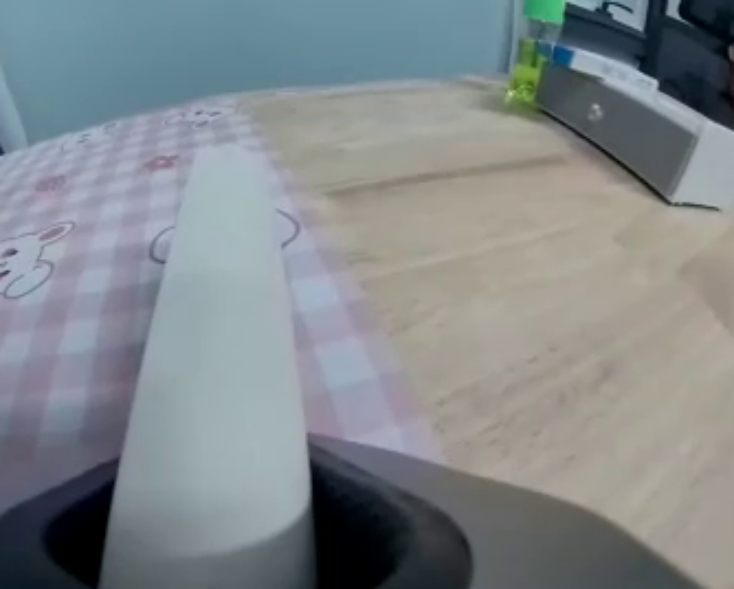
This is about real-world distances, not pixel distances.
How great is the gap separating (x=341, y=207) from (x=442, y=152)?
132mm

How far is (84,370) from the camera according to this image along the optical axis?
0.110m

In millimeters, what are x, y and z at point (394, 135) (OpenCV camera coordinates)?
(33, -151, 312)

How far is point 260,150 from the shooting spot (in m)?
0.268

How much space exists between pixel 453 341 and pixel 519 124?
338 millimetres

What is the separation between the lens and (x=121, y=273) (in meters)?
0.151

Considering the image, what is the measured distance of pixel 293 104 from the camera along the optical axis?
0.363m

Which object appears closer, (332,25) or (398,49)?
(332,25)

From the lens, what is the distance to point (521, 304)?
0.586ft

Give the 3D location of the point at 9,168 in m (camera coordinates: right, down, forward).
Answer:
(-0.422, -0.159, 0.228)

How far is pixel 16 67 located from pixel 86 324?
86.3cm

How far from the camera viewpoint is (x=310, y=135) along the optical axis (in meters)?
0.298

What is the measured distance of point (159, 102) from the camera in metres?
0.623

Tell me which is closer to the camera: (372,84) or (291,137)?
(291,137)

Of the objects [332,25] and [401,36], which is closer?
[332,25]

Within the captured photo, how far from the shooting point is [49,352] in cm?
11.0

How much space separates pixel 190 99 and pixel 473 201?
2.535 ft
